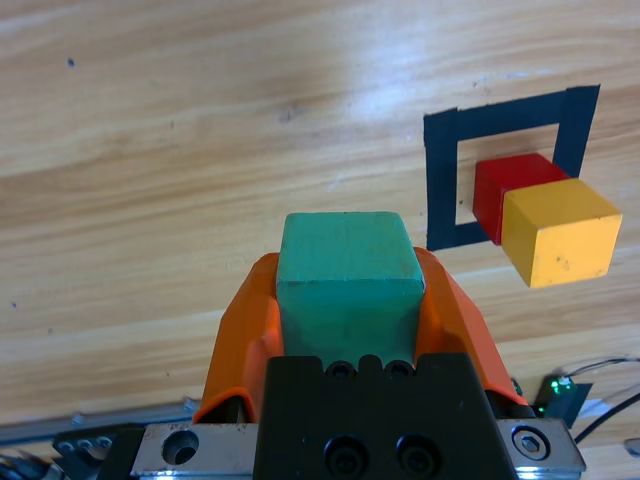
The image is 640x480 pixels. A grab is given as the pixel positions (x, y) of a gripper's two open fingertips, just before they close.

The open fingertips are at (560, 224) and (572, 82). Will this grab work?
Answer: No

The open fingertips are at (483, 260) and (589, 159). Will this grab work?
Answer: Yes

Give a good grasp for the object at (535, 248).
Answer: [[508, 274], [588, 158]]

